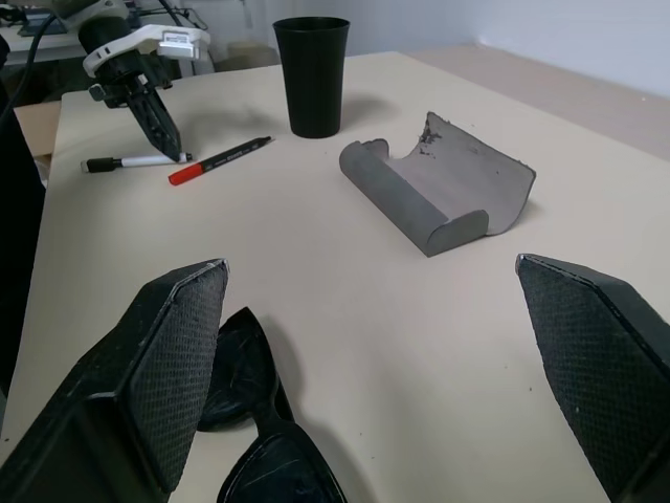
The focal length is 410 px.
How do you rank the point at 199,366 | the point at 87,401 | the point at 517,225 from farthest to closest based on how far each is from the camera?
the point at 517,225
the point at 199,366
the point at 87,401

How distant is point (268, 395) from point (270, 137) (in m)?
0.347

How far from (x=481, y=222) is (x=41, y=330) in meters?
0.309

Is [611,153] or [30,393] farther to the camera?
[611,153]

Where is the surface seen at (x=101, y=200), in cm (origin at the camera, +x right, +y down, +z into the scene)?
(-21.7, -4.8, 38.6)

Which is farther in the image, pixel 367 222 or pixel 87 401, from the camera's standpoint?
pixel 367 222

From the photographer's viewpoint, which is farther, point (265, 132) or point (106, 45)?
point (265, 132)

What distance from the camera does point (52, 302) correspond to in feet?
0.922

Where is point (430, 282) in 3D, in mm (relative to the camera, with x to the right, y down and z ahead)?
(68, 21, 279)

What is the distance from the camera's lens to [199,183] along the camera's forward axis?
40.5cm

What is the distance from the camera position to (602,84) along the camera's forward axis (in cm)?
62.3

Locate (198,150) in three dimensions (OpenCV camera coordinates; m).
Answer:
(-0.149, -0.114, 0.462)

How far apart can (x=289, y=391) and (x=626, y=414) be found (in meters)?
0.176

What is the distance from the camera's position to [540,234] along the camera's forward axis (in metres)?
0.314

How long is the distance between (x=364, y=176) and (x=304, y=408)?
20.8 cm

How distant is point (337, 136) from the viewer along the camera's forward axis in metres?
0.479

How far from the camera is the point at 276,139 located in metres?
0.476

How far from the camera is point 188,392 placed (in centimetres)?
7.5

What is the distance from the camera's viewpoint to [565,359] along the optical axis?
80 millimetres

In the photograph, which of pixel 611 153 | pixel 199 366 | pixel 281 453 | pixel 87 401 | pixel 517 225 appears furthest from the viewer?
pixel 611 153

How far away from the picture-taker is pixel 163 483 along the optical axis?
0.217 ft

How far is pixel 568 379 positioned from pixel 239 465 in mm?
153

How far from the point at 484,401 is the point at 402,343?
5.4 cm
